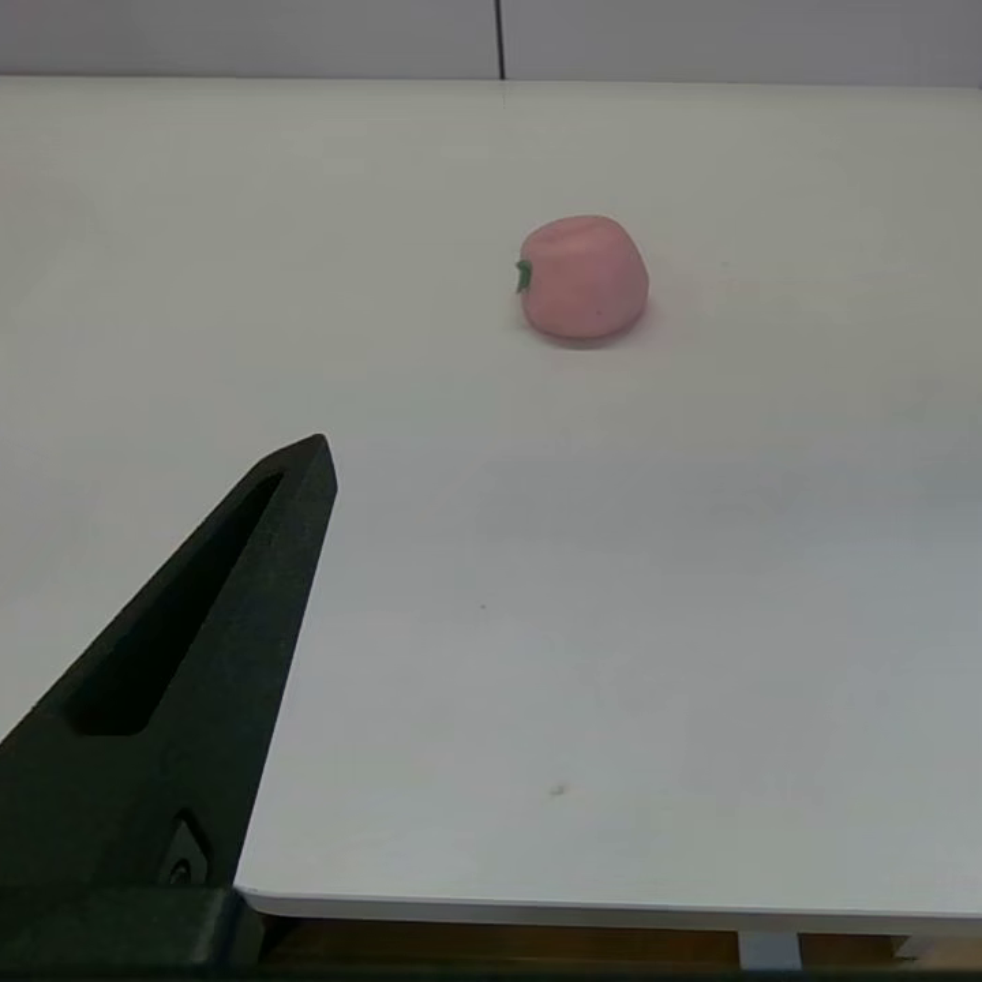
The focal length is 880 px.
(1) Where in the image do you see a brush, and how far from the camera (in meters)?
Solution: I can't find the brush in this picture.
